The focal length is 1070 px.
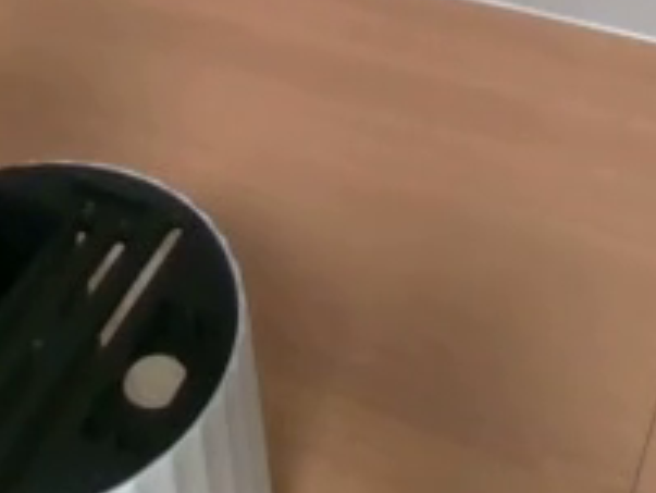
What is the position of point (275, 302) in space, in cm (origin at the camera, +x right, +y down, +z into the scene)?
(-3.2, 3.1, 62.3)

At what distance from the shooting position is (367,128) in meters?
0.71

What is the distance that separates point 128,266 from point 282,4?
1.544ft

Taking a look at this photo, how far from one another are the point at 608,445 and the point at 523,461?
0.04m

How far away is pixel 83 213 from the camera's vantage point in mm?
362

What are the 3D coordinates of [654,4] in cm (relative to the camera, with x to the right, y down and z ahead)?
(21.2, -15.9, 70.4)

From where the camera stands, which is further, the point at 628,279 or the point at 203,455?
the point at 628,279

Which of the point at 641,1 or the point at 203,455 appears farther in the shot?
the point at 641,1

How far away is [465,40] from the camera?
2.415 feet

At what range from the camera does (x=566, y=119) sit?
0.69 metres

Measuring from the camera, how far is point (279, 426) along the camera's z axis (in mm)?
568

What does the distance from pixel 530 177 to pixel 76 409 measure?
41.5cm

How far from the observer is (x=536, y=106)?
699mm

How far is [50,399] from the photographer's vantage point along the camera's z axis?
0.32 m

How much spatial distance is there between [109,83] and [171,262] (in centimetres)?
44.1

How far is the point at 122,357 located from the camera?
1.099 ft

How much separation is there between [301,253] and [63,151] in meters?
0.19

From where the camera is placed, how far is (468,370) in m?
0.59

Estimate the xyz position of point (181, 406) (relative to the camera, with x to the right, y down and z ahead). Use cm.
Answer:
(-4.5, 4.8, 32.5)

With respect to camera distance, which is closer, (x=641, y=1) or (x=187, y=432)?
(x=187, y=432)

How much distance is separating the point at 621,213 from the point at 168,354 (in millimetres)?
395
